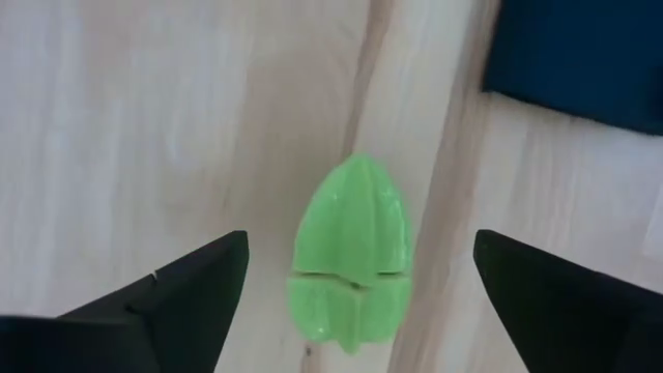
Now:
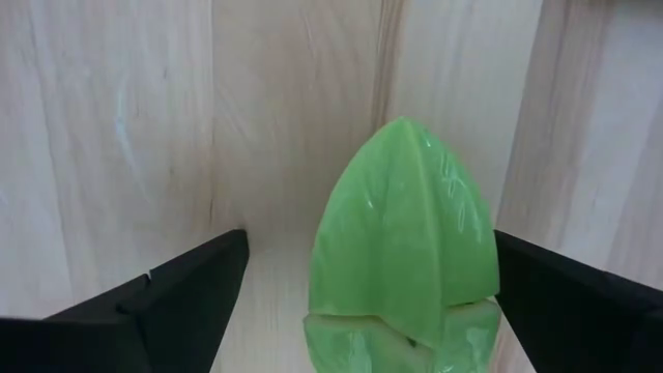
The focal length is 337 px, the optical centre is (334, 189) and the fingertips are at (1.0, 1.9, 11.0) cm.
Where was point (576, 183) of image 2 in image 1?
[472, 208]
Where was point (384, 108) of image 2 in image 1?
[350, 144]
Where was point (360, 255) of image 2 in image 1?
[324, 232]
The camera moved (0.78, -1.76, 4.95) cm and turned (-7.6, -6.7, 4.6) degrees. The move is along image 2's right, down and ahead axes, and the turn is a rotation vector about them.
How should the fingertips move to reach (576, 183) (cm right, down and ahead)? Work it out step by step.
Same point in image 1: (472, 208)
Lens distortion: small
Without the rotation = (472, 208) rotated by (7.6, 6.7, -4.6) degrees = (521, 150)
Parallax in x = 521 - 576 = -55 px
Pixels from centre = 521 - 334 = 187 px
Depth = (focal length * move right - pixels from centre * move ahead) / parallax = (337 * 0.78 - 187 * 4.95) / (-55) = (262.86 - 925.65) / (-55) = -662.79 / (-55) = 12.1 cm
Right of the camera = (x - centre x) * depth / focal length = (576 - 334) * 12.1 / 337 = 8.7 cm
Down from the camera = (y - centre y) * depth / focal length = (183 - 189) * 12.1 / 337 = -0.2 cm
From the fingertips = (right, down, depth) - fingertips = (8.7, -0.2, 12.1) - (1.0, 1.9, 11.0) = (7.7, -2.1, 1.1) cm
Is that point where the fingertips would close? no
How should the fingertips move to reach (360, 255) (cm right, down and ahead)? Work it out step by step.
Same point in image 1: (324, 232)
Lens distortion: small
Without the rotation = (324, 232) rotated by (7.6, 6.7, -4.6) degrees = (365, 186)
Parallax in y = 186 - 255 = -69 px
Pixels from centre = 186 - 189 = -3 px
Depth = (focal length * move down - pixels from centre * move ahead) / parallax = (337 * (-1.76) - (-3) * 4.95) / (-69) = (-593.12 - (-14.85)) / (-69) = -578.27 / (-69) = 8.4 cm
Right of the camera = (x - centre x) * depth / focal length = (360 - 334) * 8.4 / 337 = 0.6 cm
Down from the camera = (y - centre y) * depth / focal length = (255 - 189) * 8.4 / 337 = 1.6 cm
From the fingertips = (right, down, depth) - fingertips = (0.6, 1.6, 8.4) - (1.0, 1.9, 11.0) = (-0.4, -0.3, -2.6) cm
Is that point where the fingertips would close? maybe
